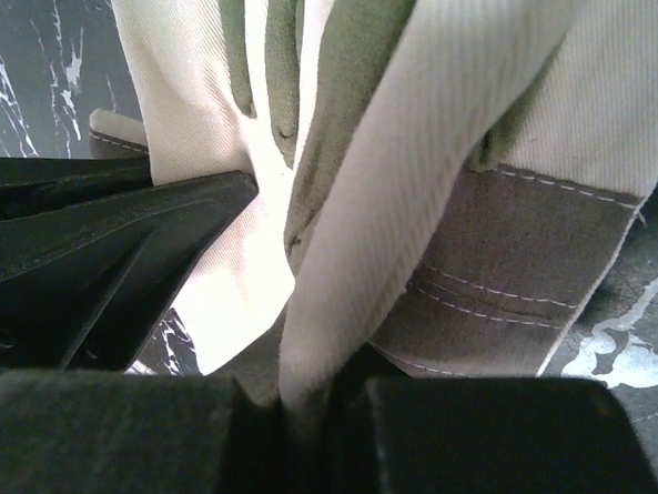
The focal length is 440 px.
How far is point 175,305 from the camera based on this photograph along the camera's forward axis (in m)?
0.174

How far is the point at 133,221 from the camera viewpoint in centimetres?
11.6

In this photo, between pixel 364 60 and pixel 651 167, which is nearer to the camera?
pixel 364 60

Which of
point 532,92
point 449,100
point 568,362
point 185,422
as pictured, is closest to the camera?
point 185,422

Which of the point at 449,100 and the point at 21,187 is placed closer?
the point at 449,100

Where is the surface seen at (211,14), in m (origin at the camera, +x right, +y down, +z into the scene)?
(-0.029, -0.057, 0.106)

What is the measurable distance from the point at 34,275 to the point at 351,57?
0.092 meters

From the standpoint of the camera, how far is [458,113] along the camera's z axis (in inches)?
2.50

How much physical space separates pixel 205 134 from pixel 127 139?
0.059 meters

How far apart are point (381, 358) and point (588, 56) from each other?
0.236ft

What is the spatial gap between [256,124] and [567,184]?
81 millimetres

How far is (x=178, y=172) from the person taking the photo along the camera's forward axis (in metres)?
0.129

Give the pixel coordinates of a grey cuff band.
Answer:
(519, 273)

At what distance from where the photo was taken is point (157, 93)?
0.118m

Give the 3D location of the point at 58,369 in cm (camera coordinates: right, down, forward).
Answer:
(-7.4, 3.4, 11.7)

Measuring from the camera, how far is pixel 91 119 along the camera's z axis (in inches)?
6.71

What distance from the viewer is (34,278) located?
10.6 cm

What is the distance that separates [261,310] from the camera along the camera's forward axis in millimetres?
165
